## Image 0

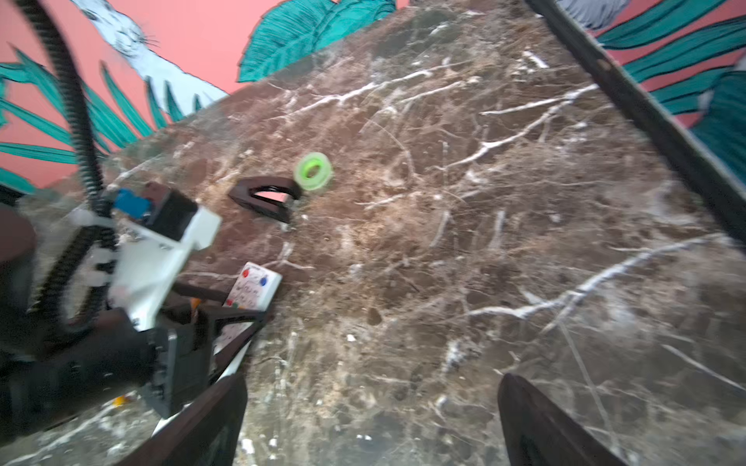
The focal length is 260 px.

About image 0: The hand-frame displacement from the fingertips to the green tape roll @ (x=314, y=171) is seven centimetres left, one centimetre up and thirty centimetres forward.
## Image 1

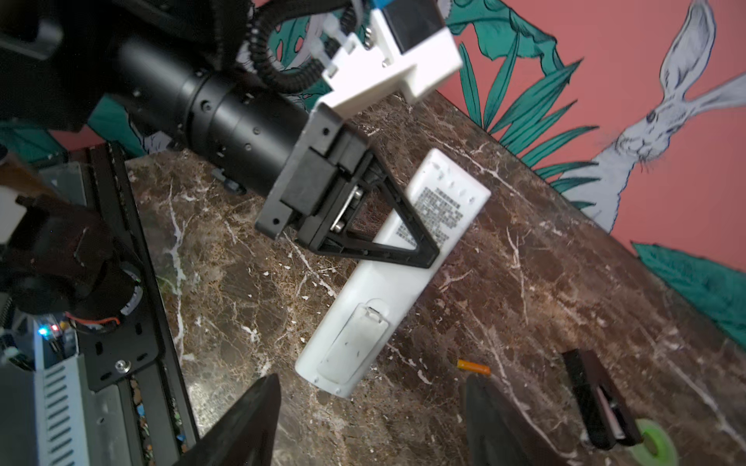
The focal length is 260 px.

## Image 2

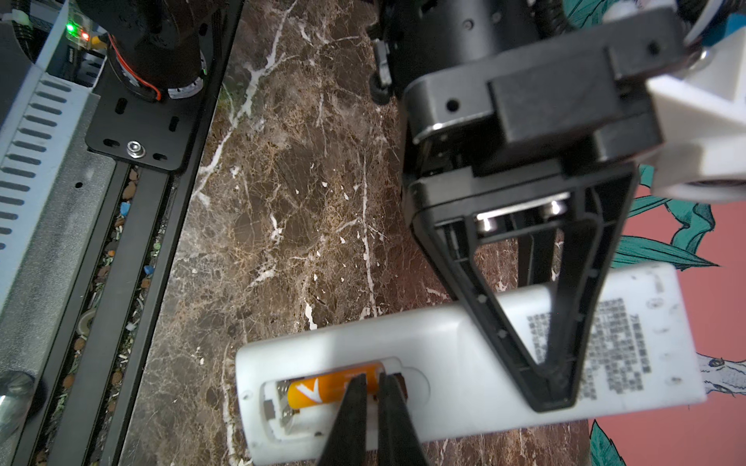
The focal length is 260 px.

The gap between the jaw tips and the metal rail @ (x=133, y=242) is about twenty-six centimetres.
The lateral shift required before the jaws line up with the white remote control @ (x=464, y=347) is four centimetres right.
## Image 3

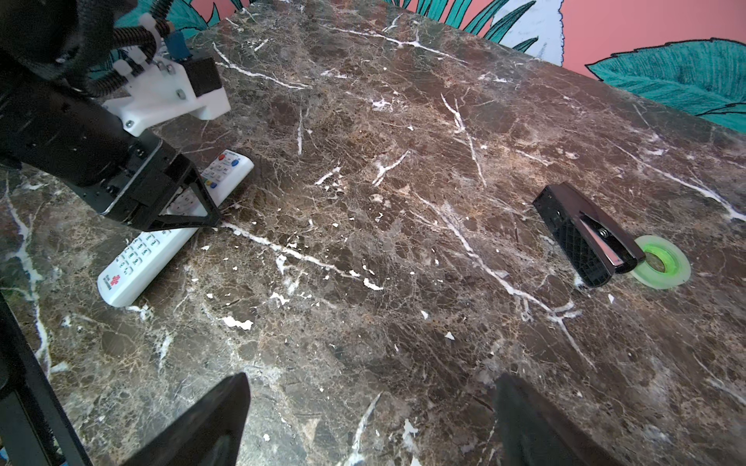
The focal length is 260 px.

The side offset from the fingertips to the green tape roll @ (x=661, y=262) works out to thirty centimetres right.
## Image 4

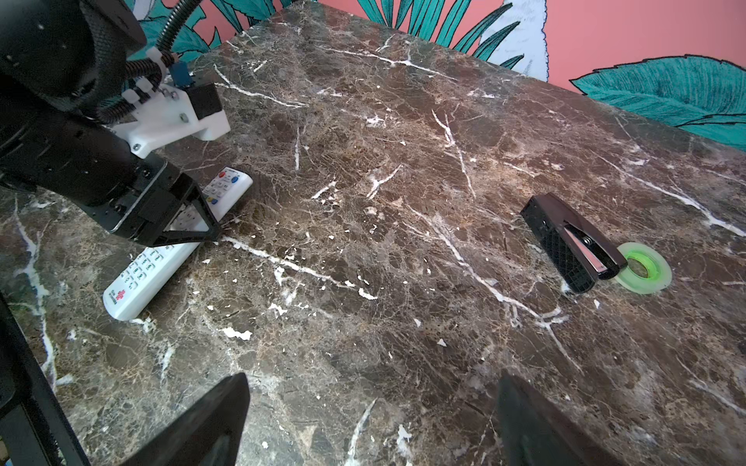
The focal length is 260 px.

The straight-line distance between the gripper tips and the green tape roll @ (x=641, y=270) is thirty-three centimetres.
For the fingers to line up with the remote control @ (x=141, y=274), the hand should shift twenty-three centimetres left.
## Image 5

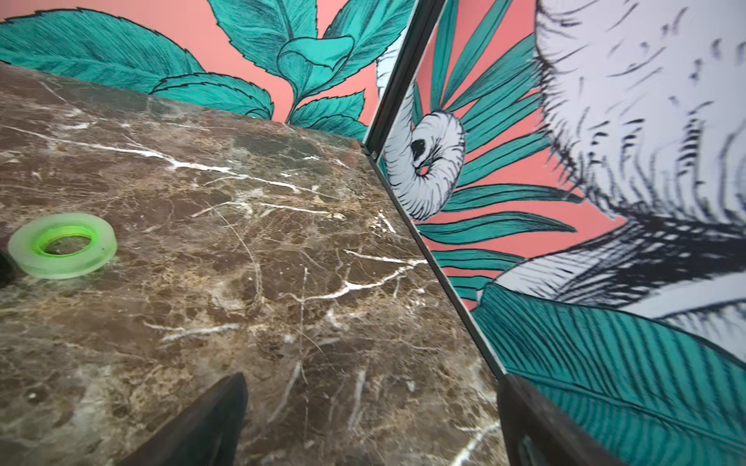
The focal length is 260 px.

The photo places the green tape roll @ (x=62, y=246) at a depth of nineteen centimetres.
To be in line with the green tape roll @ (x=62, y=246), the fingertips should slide twenty-three centimetres left.
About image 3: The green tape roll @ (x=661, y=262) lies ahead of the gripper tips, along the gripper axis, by sixteen centimetres.
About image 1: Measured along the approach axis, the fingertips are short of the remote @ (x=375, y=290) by nine centimetres.
